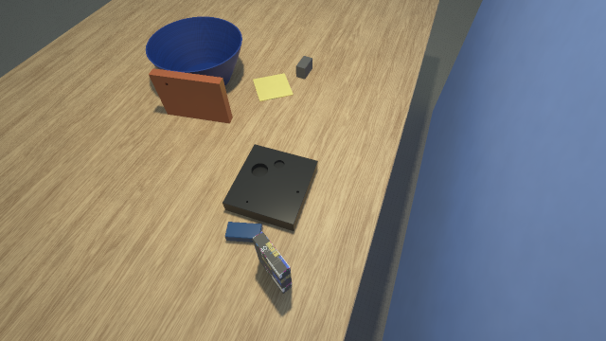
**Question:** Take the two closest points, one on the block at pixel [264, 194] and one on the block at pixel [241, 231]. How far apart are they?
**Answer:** 1.3 cm

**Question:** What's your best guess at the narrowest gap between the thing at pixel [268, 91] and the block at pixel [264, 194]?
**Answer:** 16.8 cm

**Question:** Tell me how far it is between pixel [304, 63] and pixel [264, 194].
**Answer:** 41.2 cm

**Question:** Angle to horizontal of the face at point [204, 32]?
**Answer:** 66 degrees

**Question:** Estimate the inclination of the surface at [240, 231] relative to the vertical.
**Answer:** 90 degrees

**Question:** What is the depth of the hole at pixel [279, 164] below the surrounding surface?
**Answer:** 0.7 cm

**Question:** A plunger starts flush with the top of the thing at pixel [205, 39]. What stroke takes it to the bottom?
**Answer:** 10.8 cm

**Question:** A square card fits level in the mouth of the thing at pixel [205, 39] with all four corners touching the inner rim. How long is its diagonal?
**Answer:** 22.9 cm

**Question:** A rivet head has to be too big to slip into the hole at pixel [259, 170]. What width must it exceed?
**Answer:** 3.5 cm

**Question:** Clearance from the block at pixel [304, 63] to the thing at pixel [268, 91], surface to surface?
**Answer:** 2.7 cm

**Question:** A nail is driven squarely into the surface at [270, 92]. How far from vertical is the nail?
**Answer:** 0 degrees

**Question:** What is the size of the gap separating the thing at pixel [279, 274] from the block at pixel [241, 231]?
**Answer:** 2.7 cm

